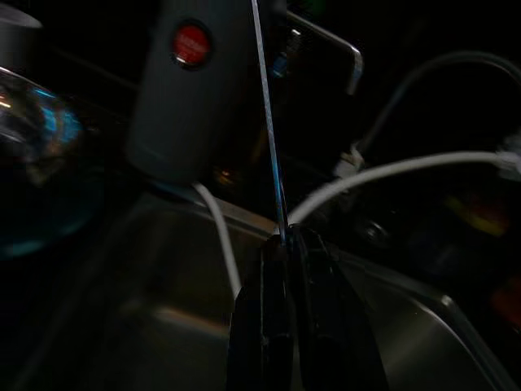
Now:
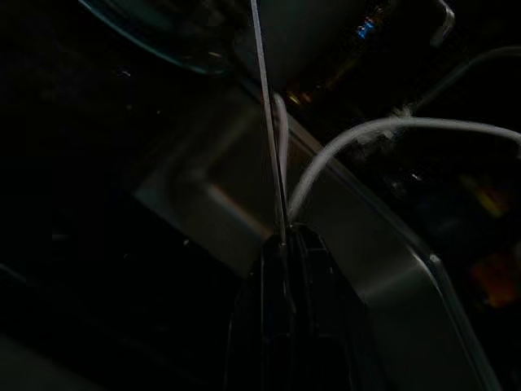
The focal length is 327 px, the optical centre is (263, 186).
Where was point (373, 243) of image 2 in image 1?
[370, 311]
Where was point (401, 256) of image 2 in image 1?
[406, 315]
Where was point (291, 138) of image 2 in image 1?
[233, 227]
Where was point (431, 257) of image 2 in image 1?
[442, 298]
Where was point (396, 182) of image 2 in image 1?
[372, 228]
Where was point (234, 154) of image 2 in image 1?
[172, 266]
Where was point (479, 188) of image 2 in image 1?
[468, 208]
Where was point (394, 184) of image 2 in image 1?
[370, 231]
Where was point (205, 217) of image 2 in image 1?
[158, 353]
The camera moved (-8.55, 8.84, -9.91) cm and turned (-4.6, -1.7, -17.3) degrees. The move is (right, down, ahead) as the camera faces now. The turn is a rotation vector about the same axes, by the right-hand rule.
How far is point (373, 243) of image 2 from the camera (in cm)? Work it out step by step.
Same point in image 1: (370, 311)
Lens distortion: small
Without the rotation = (370, 311) rotated by (4.6, 1.7, 17.3) degrees = (340, 310)
Shift in y = 310 - 243 = 67 px
Pixels from centre = 310 - 186 = 124 px
Depth = (focal length · move down - pixels from centre · move ahead) / shift = (327 · 8.84 - 124 · (-9.91)) / 67 = (2890.68 - (-1228.84)) / 67 = 4119.52 / 67 = 61.5 cm
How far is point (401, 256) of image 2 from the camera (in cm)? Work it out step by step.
Same point in image 1: (406, 315)
Lens distortion: small
Without the rotation = (406, 315) rotated by (4.6, 1.7, 17.3) degrees = (372, 324)
Shift in y = 324 - 256 = 68 px
Pixels from centre = 324 - 186 = 138 px
Depth = (focal length · move down - pixels from centre · move ahead) / shift = (327 · 8.84 - 138 · (-9.91)) / 68 = (2890.68 - (-1367.58)) / 68 = 4258.26 / 68 = 62.6 cm
